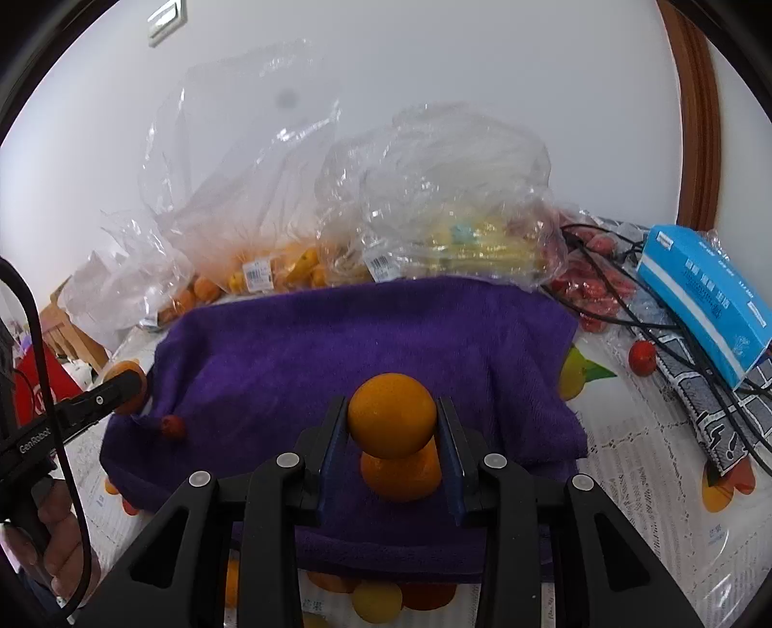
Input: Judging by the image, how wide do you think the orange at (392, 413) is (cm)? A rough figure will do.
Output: Probably around 3cm.
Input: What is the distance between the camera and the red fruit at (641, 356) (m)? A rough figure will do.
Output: The depth is 0.16m.
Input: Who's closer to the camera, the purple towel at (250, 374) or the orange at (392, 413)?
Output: The orange is the nearer one.
